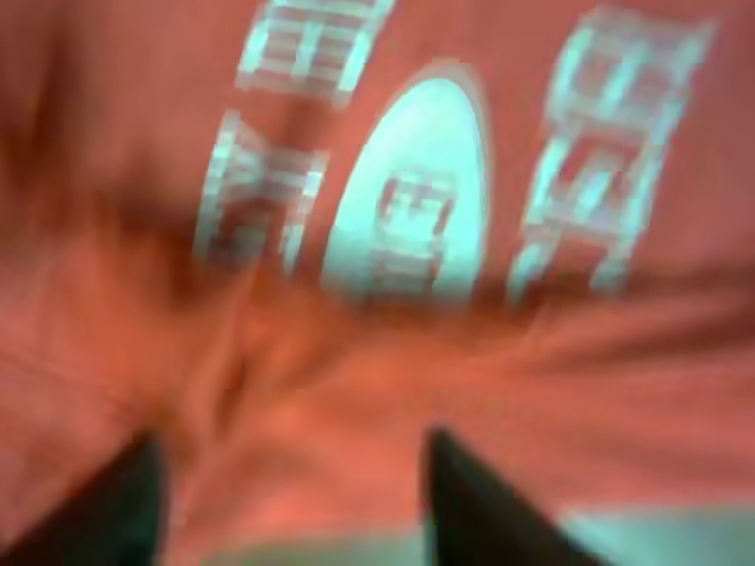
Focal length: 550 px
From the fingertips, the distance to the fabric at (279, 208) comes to twelve centimetres.
